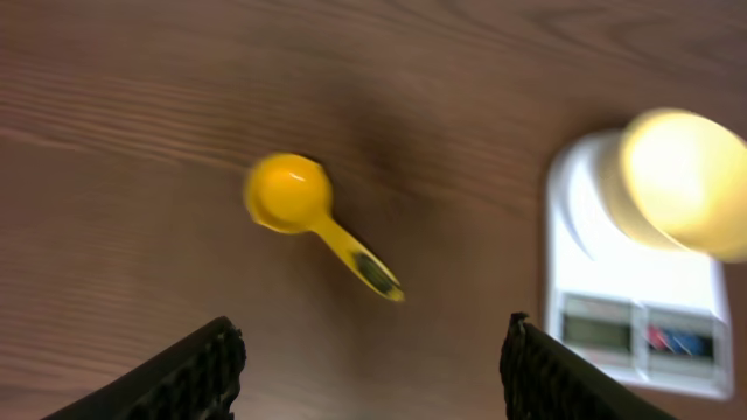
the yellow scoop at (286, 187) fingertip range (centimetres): 23.4
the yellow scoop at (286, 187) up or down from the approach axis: down
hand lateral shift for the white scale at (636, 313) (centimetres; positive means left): -21.7
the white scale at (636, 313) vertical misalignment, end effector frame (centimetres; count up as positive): -14.2
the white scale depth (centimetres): 31.2
